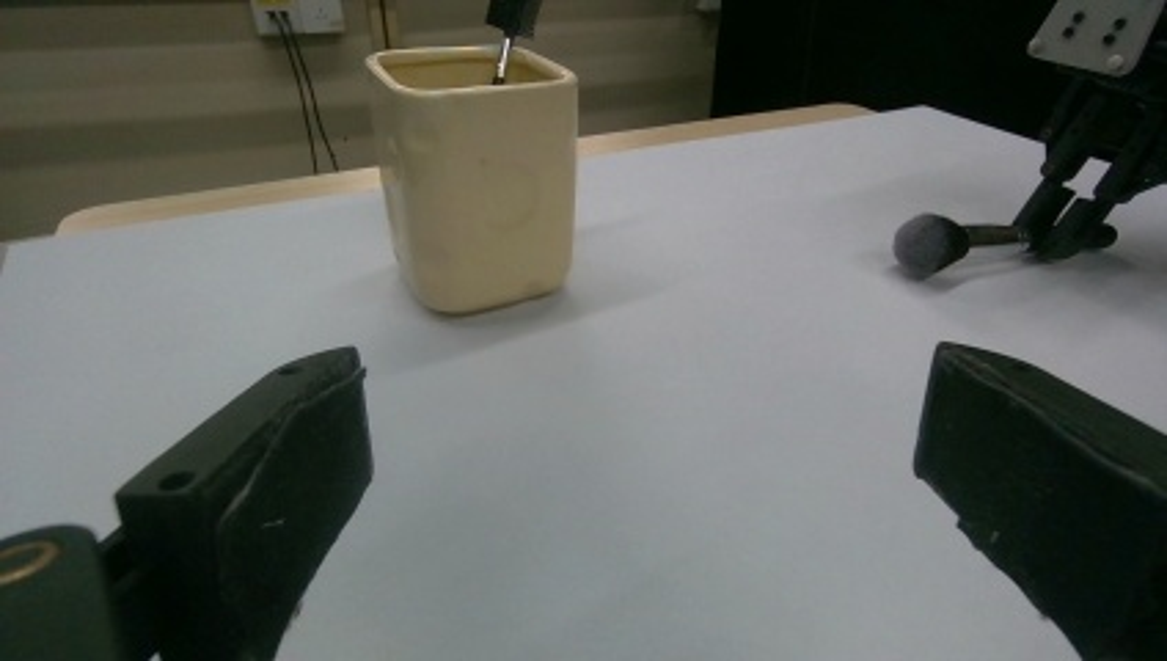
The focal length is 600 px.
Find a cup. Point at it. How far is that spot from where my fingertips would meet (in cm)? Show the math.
Where the fingertips would meet: pixel (635, 370), depth ~ 11.4 cm
Cup: pixel (474, 139), depth ~ 24.4 cm
Forward = object depth - fingertip depth = 24.4 - 11.4 = 13.0 cm
Right of the fingertips ~ -5.5 cm
Down from the fingertips ~ -8.6 cm
Straight-line distance = sqrt(forward**2 + right**2 + down**2) = sqrt(13.0**2 + (-5.5)**2 + (-8.6)**2) = 16.5 cm
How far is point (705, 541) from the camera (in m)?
0.199
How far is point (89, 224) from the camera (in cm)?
40.7
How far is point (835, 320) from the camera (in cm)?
30.8
